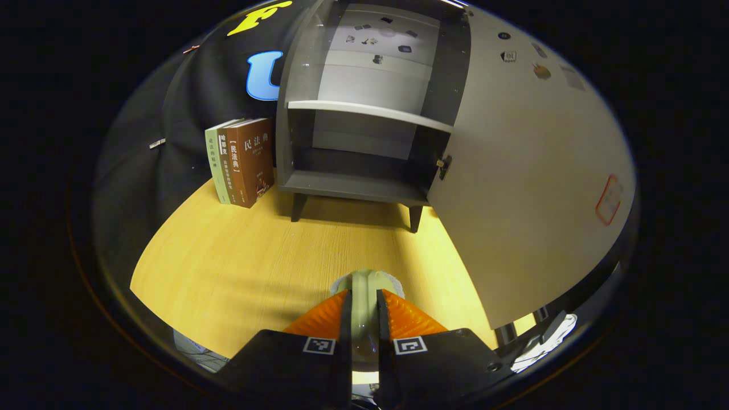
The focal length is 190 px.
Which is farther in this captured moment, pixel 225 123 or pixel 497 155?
pixel 225 123

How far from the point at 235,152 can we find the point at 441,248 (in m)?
0.613

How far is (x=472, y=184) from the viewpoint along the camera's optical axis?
0.259 m

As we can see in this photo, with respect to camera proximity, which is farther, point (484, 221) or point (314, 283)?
point (314, 283)

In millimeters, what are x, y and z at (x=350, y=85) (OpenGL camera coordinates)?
(-40, 453, -469)

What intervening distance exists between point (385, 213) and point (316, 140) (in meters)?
0.374

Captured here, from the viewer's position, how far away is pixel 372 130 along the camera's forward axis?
0.566 meters

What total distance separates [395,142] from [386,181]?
0.233 m

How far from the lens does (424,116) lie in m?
0.504

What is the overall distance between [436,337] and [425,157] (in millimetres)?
478

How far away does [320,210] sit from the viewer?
49.9cm

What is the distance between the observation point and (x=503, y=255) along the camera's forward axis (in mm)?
178

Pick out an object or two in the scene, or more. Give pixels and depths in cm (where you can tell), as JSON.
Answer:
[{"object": "cabinet door", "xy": [529, 182]}, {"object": "bench", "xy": [239, 268], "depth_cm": 30.2}]

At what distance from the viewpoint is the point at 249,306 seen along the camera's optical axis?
0.793ft

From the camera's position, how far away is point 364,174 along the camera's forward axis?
0.464 m

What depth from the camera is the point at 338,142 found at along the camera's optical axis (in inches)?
23.41

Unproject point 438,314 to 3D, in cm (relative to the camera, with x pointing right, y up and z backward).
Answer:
(15.0, -24.2, -28.1)

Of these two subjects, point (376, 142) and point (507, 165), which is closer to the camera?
point (507, 165)
